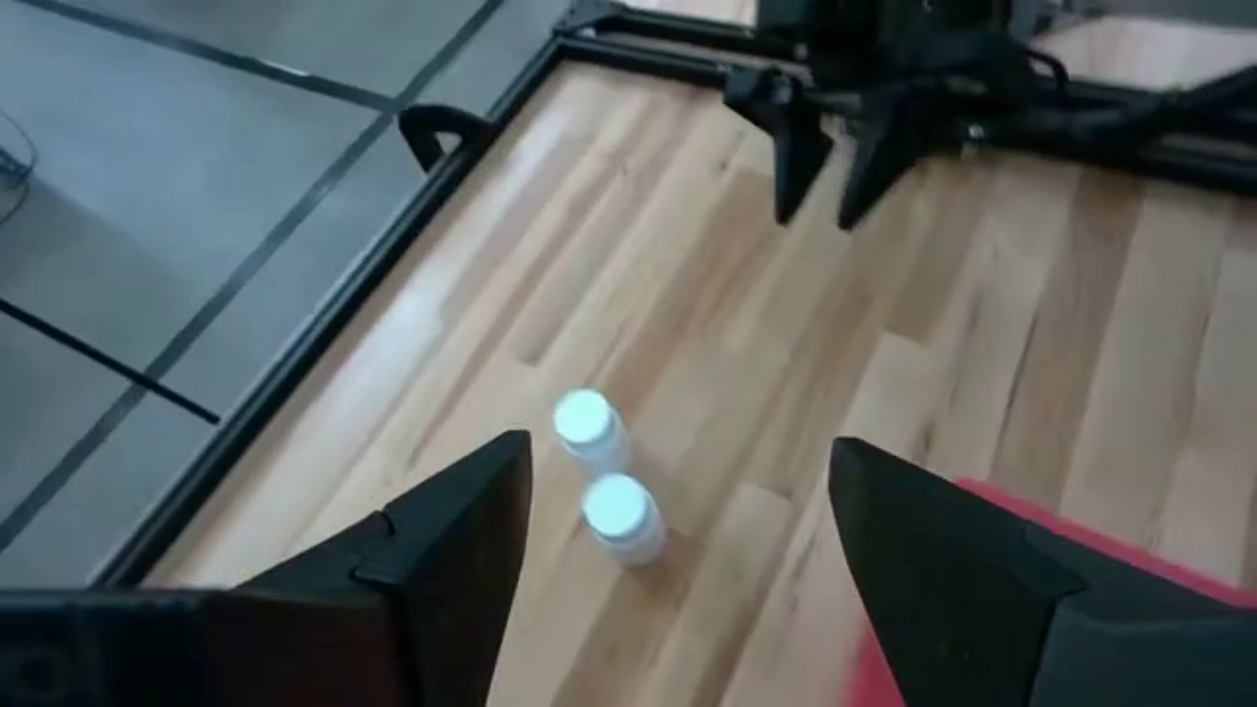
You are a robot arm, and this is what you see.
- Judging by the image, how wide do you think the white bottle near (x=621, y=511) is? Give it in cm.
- about 3.7 cm
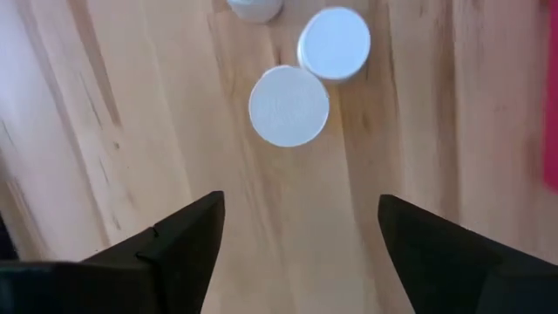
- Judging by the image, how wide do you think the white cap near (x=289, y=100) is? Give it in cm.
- about 4.4 cm
